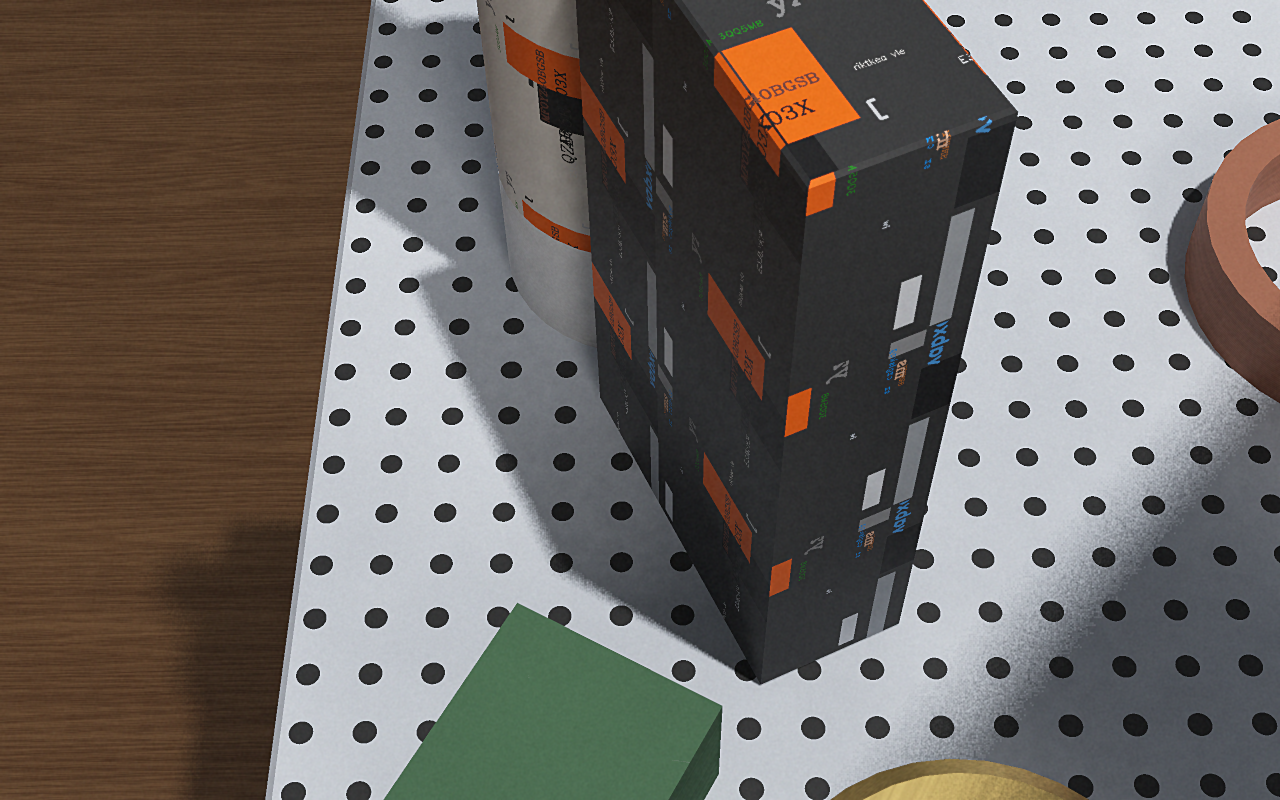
Between the box at (787, 287) and the surface at (1180, 486), how far is it?
1: 0.09 meters 2: 0.19 meters
2
Find the distance between the surface at (843, 280) and the surface at (555, 689).
1: 0.58 meters 2: 0.12 meters 3: 0.35 meters 4: 0.21 meters
2
What's the range from the camera to the surface at (555, 689)?
1: 0.19 meters 2: 0.36 meters
2
Find the depth of the box at (787, 287).
1: 0.28 meters 2: 0.54 meters
1
From where this photo was taken, how far away is the surface at (547, 597)?
1: 0.24 meters 2: 0.71 meters 3: 0.41 meters
3
By what amount is the surface at (643, 449) deeper than the surface at (843, 280)?
1: 0.14 meters 2: 0.23 meters 3: 0.09 meters
1
At what distance from the camera does the surface at (459, 661) appear?
1: 0.23 meters 2: 0.40 meters
2
